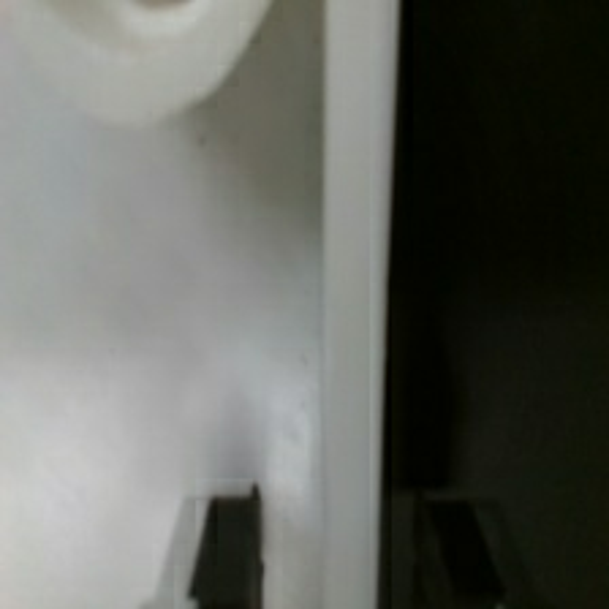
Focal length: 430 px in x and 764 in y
Where along the depth axis is the point at [159, 330], counting from the camera? Use cm. Digits only. -> 8
Is the point at [224, 248] at less than 4 cm from the camera? Return a boolean. -> False
Find the distance between the point at [183, 243] and the camera. Use cm. Digits only. -> 8
What's the 3D distance the point at [311, 33] to the point at [159, 330]? Use cm. Digits only. -> 4
Camera-to-point at [311, 33] range? Use cm. Digits only. -> 7
Depth of the point at [17, 485] from the viewer? Use cm. Digits only. -> 9
What's the camera's distance to the point at [55, 384]? Use cm. Digits only. -> 9
How much distance lies between the point at [224, 248] and the point at [47, 409], point to point? Use cm. Digits only. -> 4
